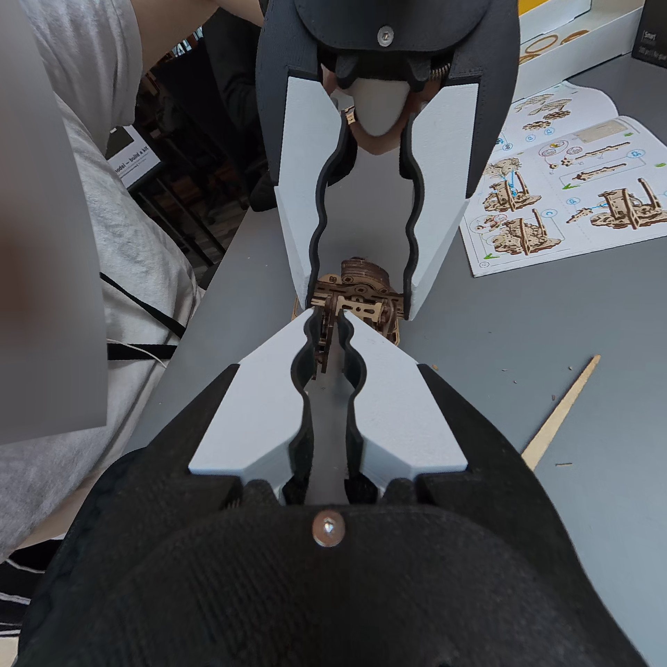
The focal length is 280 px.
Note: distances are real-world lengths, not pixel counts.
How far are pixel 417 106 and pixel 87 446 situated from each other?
322mm

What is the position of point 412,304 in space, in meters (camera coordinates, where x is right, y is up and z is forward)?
(0.042, 0.015, 0.147)

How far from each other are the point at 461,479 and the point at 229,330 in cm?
27.1

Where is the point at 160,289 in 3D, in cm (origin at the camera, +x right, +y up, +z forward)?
(-18.8, 4.8, 30.5)

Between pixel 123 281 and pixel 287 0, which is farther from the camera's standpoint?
pixel 123 281

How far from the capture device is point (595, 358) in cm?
14.2

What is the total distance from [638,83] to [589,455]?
1.163 ft

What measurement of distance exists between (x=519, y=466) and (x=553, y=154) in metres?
0.299

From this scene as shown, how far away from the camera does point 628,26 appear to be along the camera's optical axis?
277 millimetres

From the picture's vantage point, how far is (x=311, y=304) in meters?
0.157

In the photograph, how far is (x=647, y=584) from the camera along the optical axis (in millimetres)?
98

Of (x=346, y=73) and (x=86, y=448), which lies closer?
(x=346, y=73)

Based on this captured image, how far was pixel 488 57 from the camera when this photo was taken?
10.4cm

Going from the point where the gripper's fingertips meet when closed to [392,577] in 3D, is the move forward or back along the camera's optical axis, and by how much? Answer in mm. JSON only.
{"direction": "back", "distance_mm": 109}

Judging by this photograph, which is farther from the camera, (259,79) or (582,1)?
(582,1)

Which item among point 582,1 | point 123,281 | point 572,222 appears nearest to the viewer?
point 572,222

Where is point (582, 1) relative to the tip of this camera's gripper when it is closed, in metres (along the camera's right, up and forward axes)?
(0.342, 0.439, 0.229)

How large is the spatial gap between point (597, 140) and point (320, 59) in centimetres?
25.4

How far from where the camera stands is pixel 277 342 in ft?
0.346

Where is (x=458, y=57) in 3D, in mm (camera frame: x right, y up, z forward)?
(47, 104, 105)

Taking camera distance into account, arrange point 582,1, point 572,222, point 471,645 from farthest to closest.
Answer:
point 582,1 > point 572,222 > point 471,645

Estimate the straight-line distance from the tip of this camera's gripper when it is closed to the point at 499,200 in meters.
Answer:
0.196

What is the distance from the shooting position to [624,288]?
0.521ft

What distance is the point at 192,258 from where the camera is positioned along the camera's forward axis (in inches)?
94.64

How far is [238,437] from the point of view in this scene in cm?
7.1

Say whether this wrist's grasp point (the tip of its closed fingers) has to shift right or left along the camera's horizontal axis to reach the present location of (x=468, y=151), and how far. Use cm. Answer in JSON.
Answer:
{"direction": "right", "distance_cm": 5.7}

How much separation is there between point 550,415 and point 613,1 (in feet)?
1.822
